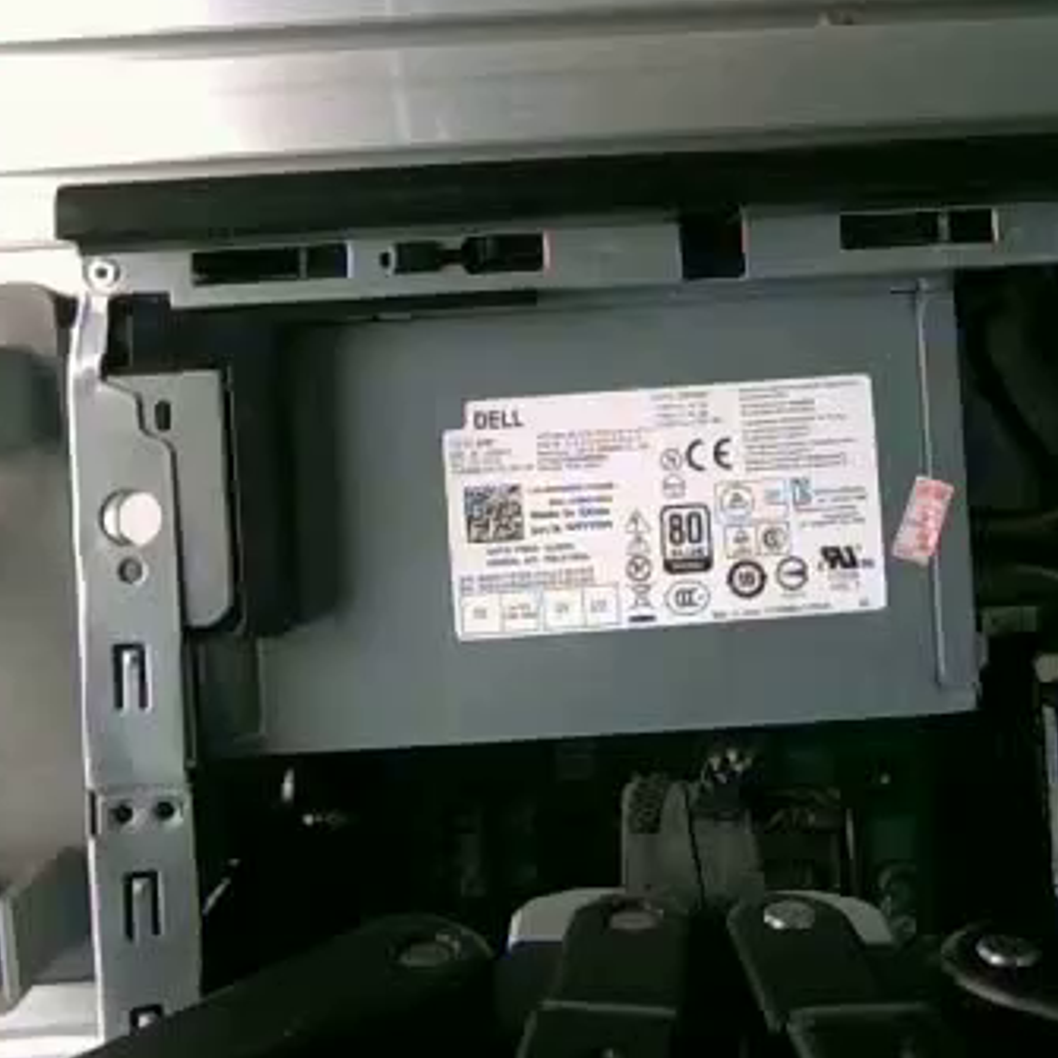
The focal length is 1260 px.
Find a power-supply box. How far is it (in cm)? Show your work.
Location: (614, 519)
Edges: (246, 535), (952, 495)
Size in pixels = √((952 - 246)² + (535 - 495)²) = 707 px
Actual size ≈ 12.4 cm
Depth = focal length × actual size / size in pixels = 1260 × 12.4 / 707 = 22.1 cm
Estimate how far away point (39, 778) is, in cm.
36.9
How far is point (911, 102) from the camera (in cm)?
38.4
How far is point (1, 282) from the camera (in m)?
0.379
